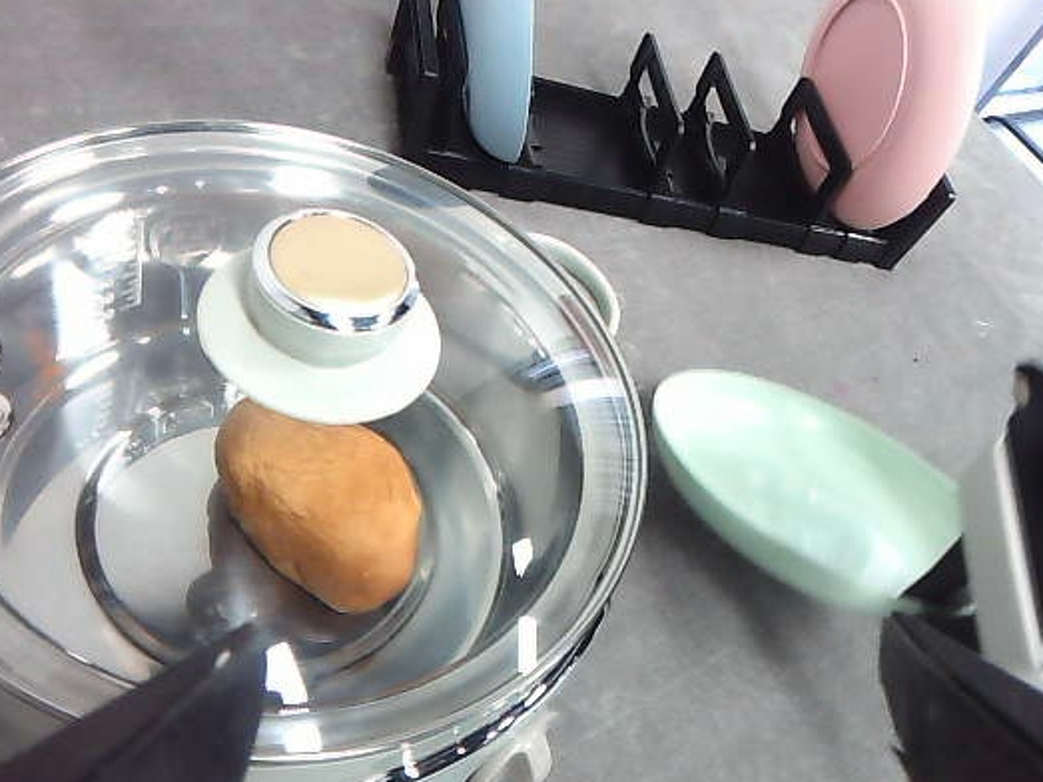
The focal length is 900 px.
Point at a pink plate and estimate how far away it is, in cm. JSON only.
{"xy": [892, 76], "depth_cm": 61.6}
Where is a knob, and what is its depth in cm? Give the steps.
Pixel: (334, 276)
Endpoints: (254, 244), (399, 408)
Apparent size = √((399 - 254)² + (408 - 244)²) = 219 px
Real size ≈ 6.2 cm
Depth = focal length · real size / apparent size = 900 · 6.2 / 219 = 25.5 cm
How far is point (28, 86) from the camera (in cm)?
51.2
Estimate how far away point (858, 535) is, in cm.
44.5
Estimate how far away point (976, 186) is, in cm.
89.1
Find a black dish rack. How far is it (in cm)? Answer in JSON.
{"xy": [623, 146], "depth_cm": 69.0}
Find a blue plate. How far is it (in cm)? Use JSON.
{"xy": [493, 48], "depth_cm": 48.2}
